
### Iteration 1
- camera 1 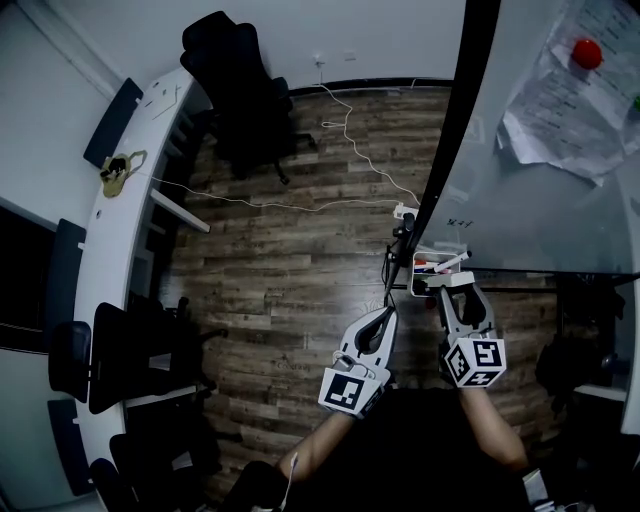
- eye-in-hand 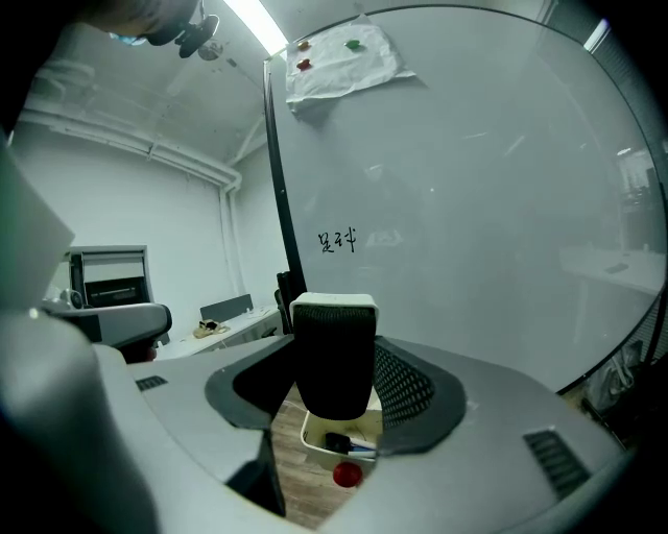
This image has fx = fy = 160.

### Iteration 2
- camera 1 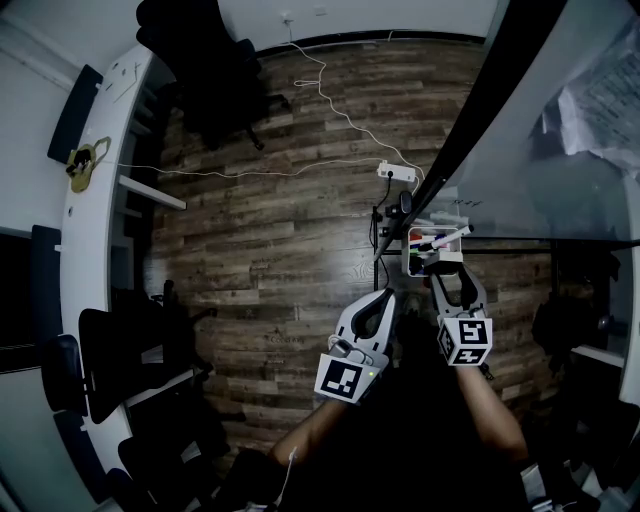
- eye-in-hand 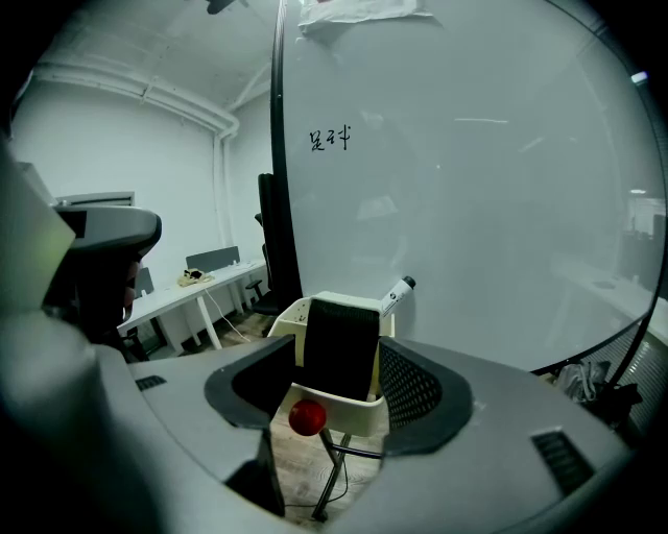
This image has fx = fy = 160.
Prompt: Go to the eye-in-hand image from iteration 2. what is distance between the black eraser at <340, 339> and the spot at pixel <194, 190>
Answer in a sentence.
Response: The vector from the black eraser at <340, 339> to the spot at pixel <194, 190> has a length of 2.614 m.

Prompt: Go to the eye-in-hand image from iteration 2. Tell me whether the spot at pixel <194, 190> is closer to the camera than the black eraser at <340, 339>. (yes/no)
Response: no

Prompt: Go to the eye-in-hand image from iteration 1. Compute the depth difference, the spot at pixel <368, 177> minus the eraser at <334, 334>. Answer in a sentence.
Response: Behind the eraser at <334, 334>, at a greater camera distance, sits the spot at pixel <368, 177>, by 0.082 m.

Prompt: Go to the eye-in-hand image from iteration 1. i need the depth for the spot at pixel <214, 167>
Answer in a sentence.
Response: The z-distance from the camera to the spot at pixel <214, 167> is 1.824 m.

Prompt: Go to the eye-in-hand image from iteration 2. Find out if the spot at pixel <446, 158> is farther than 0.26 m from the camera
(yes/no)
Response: no

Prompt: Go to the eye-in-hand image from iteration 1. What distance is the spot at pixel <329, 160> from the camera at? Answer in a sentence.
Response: From where the picture was taken, the spot at pixel <329, 160> is about 0.184 m away.

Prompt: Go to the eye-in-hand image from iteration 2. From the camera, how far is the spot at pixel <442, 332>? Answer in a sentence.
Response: The distance from the camera to the spot at pixel <442, 332> is 0.157 m.

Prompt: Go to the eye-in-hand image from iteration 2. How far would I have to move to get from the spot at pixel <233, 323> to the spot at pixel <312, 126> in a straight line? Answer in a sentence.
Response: Taking depth into account, the spot at pixel <233, 323> and the spot at pixel <312, 126> are 2.636 m apart.

